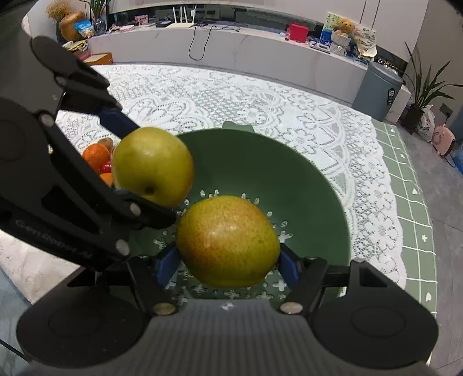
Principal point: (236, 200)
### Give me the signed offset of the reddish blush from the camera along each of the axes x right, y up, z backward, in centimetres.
[-0.1, -2.3, -10.6]

